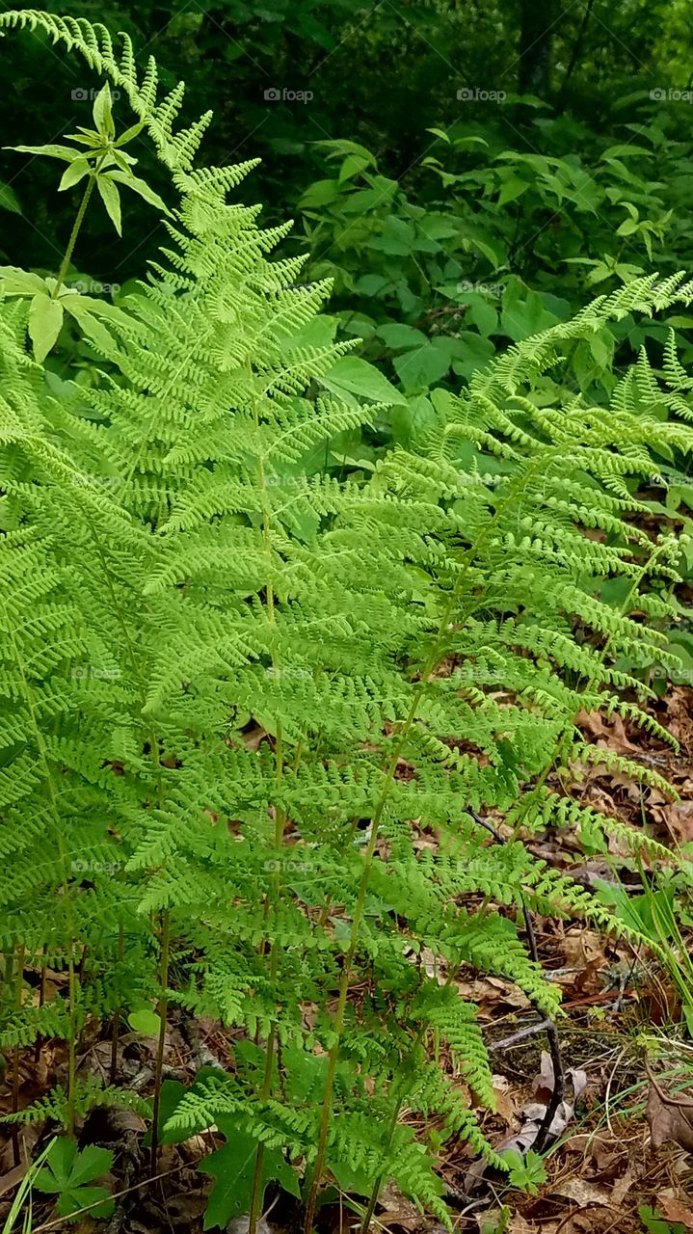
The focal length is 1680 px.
The z-distance from the camera to the dark stick at x=546, y=1023 is 47.8 inches.
The distance from the camera to the serrated leaf at x=360, y=382 comes out to 59.1 inches.
The distance separating the dark stick at x=546, y=1023 and the fern stem at x=160, y=1039 is roughly 11.6 inches.
In camera coordinates, the fern stem at x=160, y=1039 has a depth of 42.8 inches.
The z-distance from the camera to pixel x=487, y=560 is 37.0 inches.
The serrated leaf at x=360, y=382 and pixel x=18, y=608 are 21.2 inches apart.
